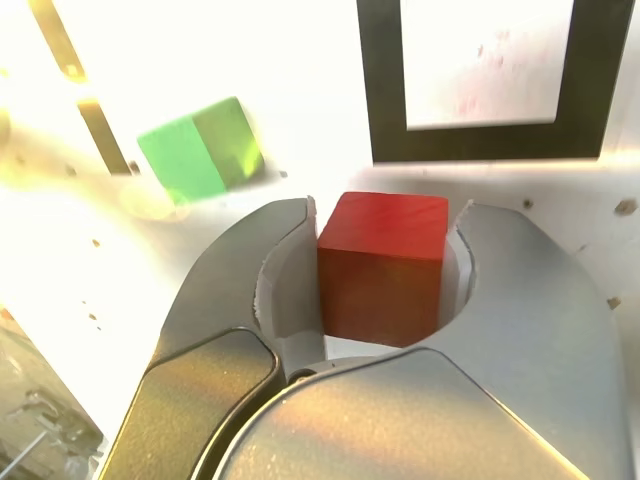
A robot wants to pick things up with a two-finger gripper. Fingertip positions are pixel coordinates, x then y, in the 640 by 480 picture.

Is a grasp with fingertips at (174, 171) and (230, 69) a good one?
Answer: Yes

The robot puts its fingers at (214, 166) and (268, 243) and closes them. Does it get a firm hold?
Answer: No

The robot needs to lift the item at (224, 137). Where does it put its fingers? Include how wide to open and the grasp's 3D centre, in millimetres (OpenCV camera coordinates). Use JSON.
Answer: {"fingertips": [[189, 94], [246, 185]], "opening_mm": 56, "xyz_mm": [-54, -54, 213]}

